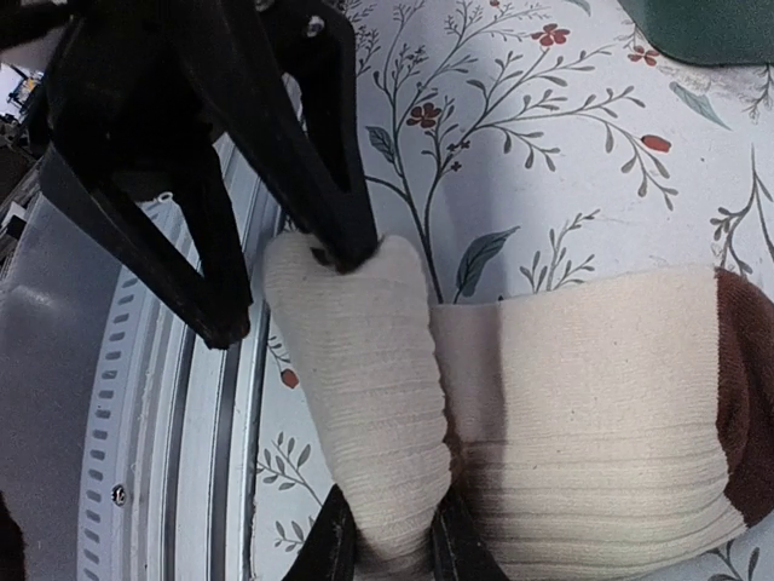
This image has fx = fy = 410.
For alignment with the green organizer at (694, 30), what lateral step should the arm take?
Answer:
Right: 0.117 meters.
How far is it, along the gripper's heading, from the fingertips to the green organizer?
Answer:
About 0.076 meters.
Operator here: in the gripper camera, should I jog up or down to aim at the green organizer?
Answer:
Up.
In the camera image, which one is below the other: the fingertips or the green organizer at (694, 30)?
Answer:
The fingertips.
